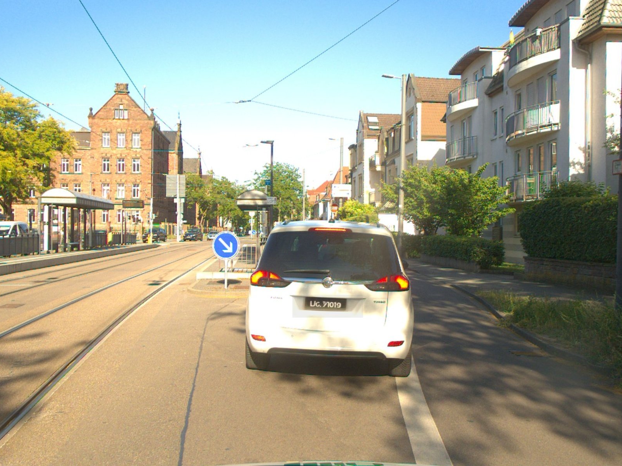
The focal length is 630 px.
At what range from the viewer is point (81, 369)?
6.89 m

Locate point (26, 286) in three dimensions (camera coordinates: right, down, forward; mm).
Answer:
(-7652, 1364, 16771)

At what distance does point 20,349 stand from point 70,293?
7126mm

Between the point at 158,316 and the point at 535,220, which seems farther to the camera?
the point at 535,220

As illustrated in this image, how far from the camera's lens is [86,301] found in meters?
13.3

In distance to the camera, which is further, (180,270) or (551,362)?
(180,270)

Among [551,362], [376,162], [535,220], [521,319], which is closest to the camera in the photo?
[551,362]

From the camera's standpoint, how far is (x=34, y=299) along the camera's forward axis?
1354 centimetres

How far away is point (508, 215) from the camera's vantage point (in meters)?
31.2

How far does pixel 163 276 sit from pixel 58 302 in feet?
25.2

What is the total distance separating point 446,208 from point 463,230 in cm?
164

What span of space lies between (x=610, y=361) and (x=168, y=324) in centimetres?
648

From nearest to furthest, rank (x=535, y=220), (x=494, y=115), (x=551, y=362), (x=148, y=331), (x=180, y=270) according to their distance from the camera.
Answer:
1. (x=551, y=362)
2. (x=148, y=331)
3. (x=535, y=220)
4. (x=180, y=270)
5. (x=494, y=115)

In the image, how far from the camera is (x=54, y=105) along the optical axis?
20.9 m

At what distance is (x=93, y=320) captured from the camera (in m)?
10.6

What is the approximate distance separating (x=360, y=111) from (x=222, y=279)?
54.2 meters

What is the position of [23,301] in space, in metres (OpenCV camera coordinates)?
(-6.08, 1.39, 13.17)

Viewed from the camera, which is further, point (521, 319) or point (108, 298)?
point (108, 298)

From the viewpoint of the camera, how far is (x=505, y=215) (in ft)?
103

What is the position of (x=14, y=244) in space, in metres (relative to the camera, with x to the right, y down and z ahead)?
(-12.96, 0.49, 27.26)

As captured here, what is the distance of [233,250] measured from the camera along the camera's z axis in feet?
49.2

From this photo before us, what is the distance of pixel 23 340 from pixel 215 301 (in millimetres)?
5012

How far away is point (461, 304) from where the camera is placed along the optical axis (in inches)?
545
